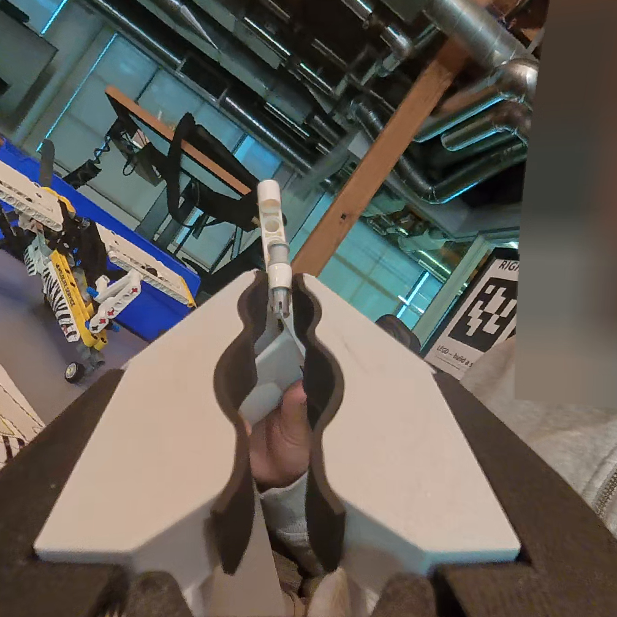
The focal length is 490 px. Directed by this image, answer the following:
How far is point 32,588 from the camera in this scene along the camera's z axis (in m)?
0.06

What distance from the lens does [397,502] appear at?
0.230ft

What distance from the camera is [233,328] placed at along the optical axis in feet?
0.35

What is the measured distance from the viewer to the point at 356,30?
4071mm

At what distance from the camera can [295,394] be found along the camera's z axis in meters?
0.30

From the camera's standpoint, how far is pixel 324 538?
0.244ft

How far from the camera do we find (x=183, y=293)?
1.694 feet

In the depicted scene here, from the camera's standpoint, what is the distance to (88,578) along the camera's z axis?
0.193 feet
